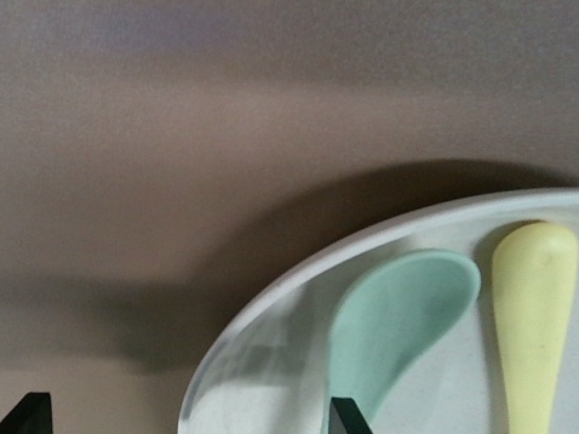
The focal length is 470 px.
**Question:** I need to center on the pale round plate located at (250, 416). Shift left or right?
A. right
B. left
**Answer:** A

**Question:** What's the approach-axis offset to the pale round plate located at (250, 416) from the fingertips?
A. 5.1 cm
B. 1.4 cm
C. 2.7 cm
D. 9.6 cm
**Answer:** B

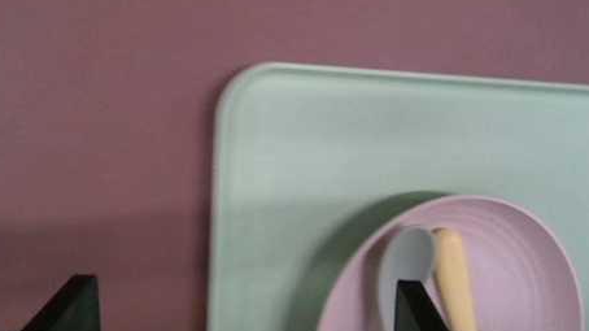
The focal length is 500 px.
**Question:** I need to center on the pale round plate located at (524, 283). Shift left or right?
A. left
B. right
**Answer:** B

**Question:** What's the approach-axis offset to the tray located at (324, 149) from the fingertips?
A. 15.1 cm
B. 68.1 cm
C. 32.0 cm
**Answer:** A

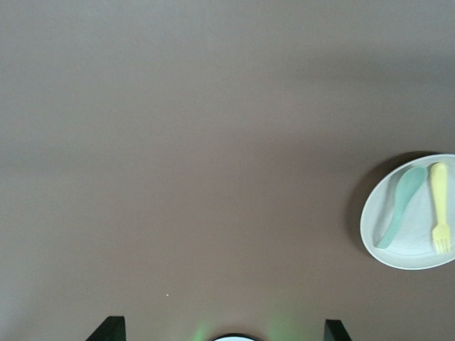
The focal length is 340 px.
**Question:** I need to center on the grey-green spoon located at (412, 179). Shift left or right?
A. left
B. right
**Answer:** B

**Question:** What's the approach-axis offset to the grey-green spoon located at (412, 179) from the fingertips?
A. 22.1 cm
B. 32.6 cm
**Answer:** B

